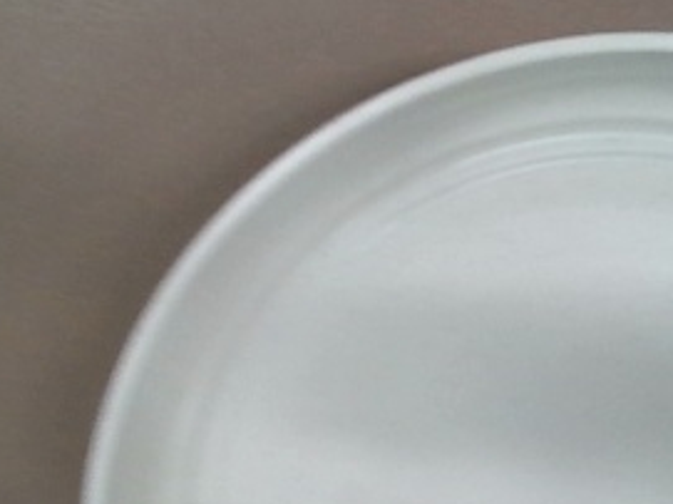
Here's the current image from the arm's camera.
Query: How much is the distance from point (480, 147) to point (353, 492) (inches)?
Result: About 2.9 inches, straight-line.
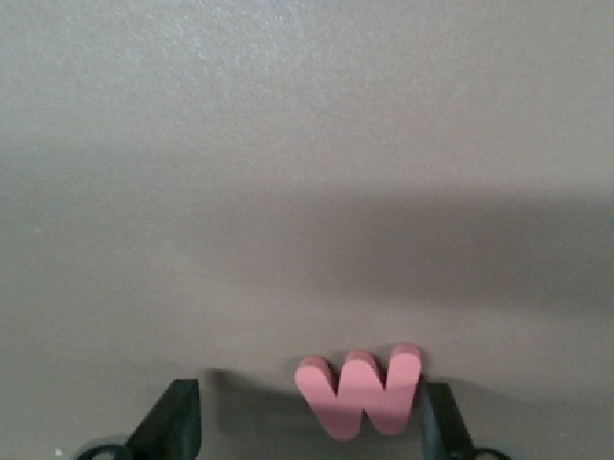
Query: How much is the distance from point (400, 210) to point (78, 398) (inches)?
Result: About 4.7 inches, straight-line.
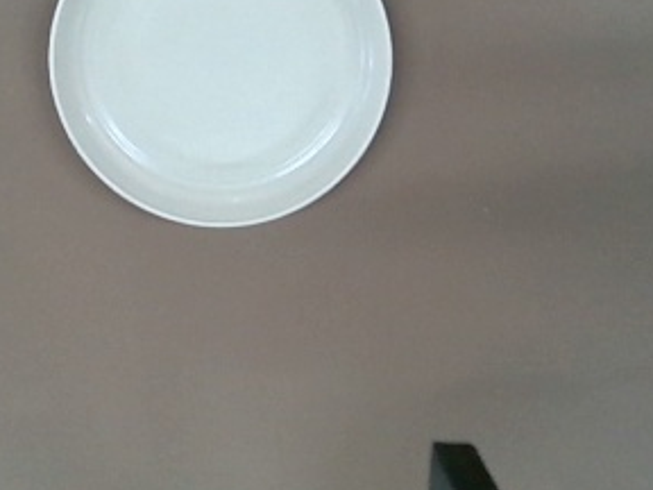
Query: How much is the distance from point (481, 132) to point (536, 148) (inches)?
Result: About 1.4 inches, straight-line.
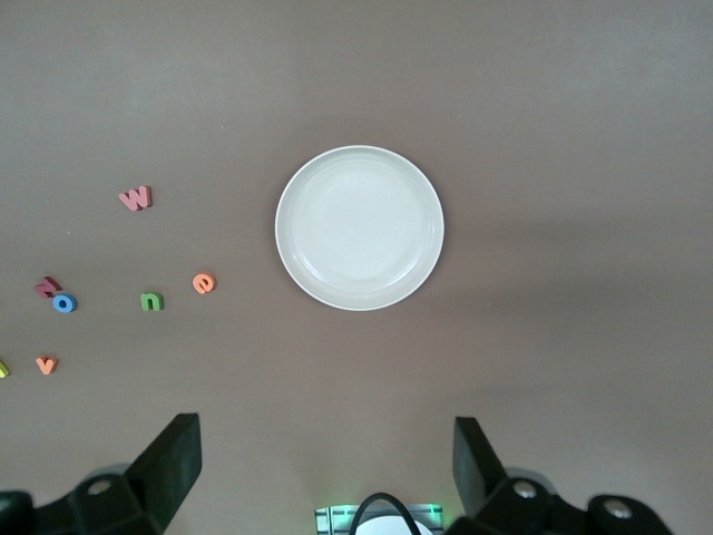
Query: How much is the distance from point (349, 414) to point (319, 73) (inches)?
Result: About 17.6 inches, straight-line.
